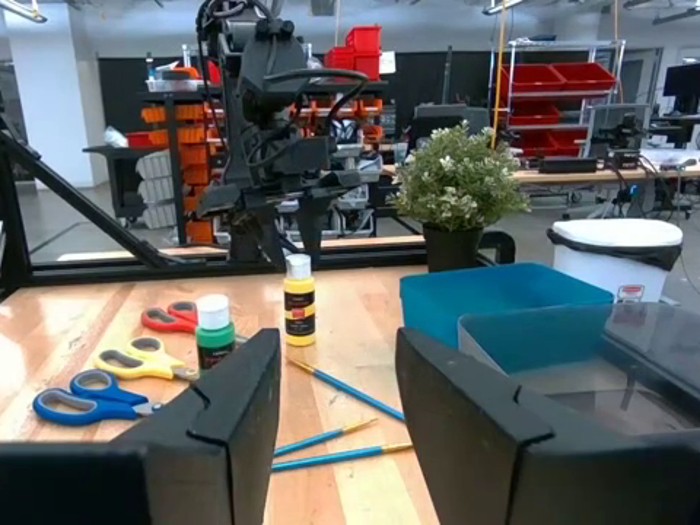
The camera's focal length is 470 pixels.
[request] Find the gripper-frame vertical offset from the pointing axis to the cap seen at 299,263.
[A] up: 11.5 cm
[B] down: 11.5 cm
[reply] B
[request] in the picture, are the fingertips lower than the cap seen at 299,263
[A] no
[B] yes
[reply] B
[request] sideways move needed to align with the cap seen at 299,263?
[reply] left: 0.3 cm
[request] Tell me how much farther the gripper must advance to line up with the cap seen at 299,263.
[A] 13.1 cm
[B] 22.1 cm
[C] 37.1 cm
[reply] C
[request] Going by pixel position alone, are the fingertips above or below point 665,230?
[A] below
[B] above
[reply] A
